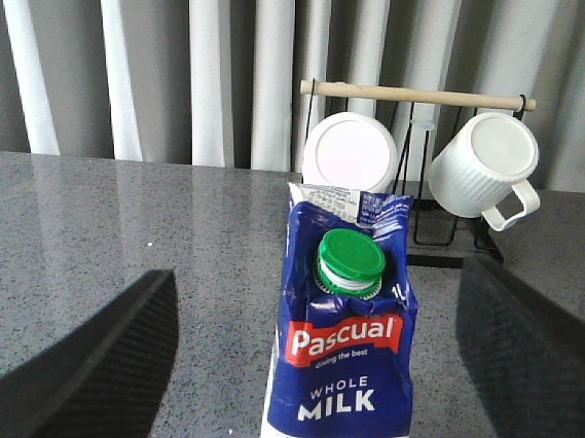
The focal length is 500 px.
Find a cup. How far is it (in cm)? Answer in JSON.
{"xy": [489, 157], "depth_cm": 46.5}
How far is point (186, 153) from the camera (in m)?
0.737
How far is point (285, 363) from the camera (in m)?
0.213
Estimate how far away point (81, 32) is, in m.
0.658
